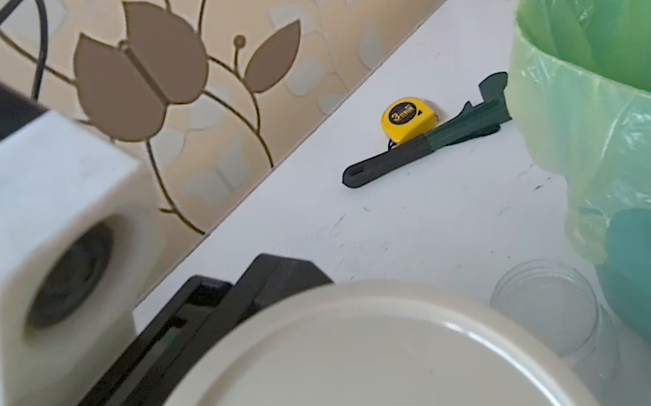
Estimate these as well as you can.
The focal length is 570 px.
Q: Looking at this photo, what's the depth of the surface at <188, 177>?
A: 751 millimeters
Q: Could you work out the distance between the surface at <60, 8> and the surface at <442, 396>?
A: 623 millimeters
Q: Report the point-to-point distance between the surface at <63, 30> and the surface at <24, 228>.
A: 599 millimeters
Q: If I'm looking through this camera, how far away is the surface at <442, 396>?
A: 100 millimeters
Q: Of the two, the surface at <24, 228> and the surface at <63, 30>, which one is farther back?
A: the surface at <63, 30>
